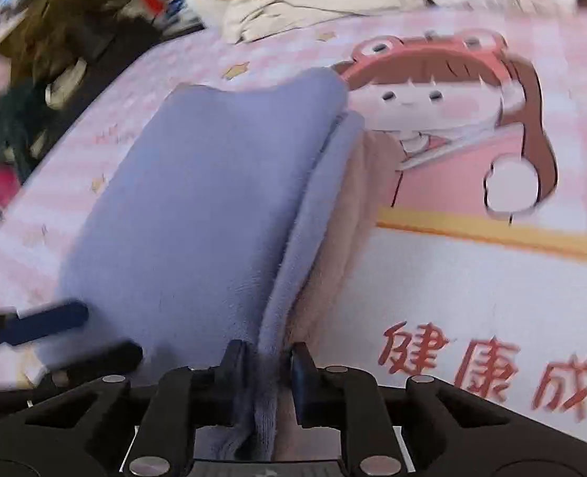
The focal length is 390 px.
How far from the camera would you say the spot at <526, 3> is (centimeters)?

about 27.0 cm

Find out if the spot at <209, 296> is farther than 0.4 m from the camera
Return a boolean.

false

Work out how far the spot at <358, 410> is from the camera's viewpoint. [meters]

about 0.075 m

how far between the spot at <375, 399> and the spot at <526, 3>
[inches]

about 14.8 in

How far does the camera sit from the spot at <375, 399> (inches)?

about 3.2 in

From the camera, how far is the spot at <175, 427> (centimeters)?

about 6.6 cm

